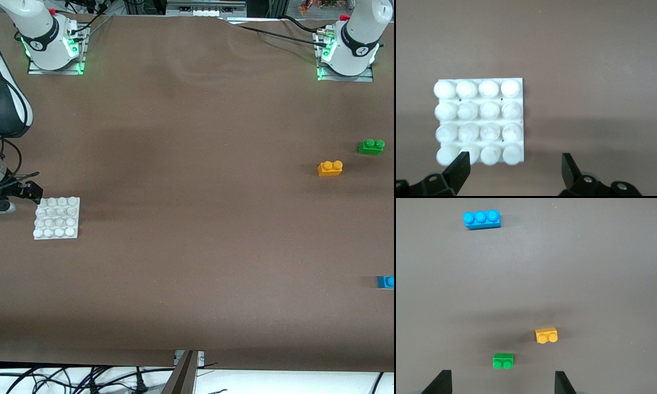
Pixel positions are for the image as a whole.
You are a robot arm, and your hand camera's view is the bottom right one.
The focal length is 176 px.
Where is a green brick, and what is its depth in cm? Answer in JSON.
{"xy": [503, 361], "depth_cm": 54.4}
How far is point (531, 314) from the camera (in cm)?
55.0
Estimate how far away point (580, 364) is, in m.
0.583
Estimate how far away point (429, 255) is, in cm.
51.6
